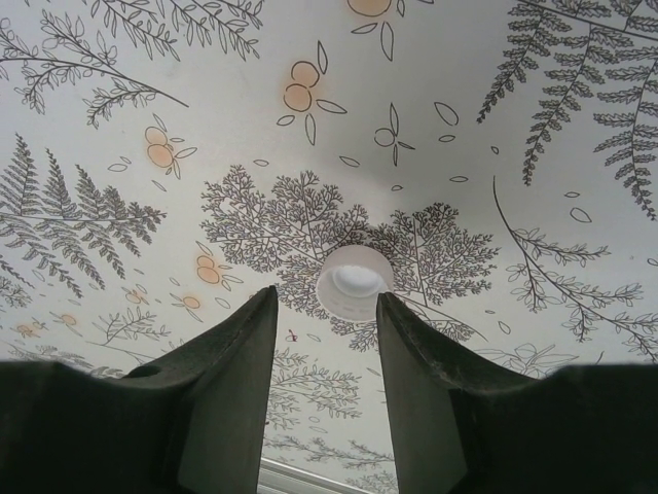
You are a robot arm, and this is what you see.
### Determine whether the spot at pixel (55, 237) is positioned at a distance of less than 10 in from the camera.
yes

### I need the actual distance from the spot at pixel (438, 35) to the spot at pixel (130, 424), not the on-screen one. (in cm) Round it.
Around 12 cm, point to point.

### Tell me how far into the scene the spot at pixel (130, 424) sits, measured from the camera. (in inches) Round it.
The camera is 2 in from the spot at pixel (130, 424).

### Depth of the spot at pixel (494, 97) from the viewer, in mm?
It's roughly 122 mm from the lens.

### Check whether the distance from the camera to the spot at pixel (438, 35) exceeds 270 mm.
no

